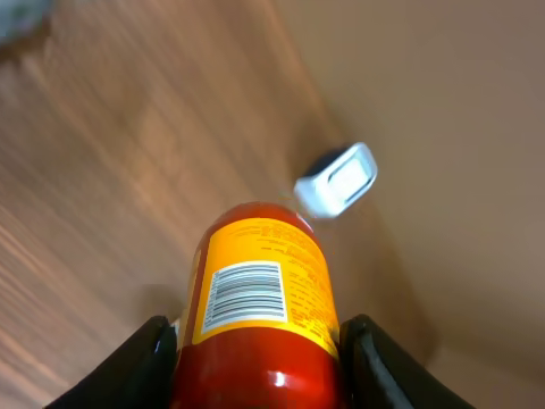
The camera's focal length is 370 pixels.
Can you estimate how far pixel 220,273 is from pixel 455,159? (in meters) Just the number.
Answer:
0.62
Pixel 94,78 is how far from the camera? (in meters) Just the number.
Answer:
0.46
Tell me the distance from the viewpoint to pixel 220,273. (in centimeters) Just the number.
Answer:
10
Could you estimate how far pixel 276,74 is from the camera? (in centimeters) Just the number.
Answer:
64
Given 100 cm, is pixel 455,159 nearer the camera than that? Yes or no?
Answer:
Yes.
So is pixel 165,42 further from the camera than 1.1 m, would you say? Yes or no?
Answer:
No.
